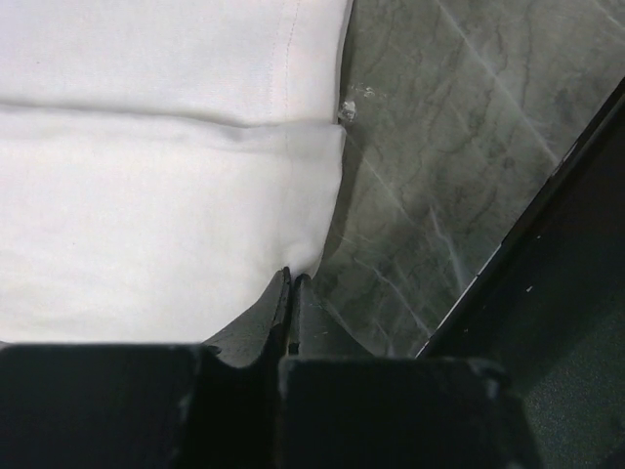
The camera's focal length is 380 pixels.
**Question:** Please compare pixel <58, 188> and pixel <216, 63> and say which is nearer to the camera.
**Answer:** pixel <216, 63>

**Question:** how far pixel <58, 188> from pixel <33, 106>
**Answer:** approx. 0.039 m

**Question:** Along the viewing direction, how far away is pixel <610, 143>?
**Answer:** approx. 0.122 m

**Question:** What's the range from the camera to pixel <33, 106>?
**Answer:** approx. 0.178 m

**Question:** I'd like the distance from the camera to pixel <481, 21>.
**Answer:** approx. 0.128 m

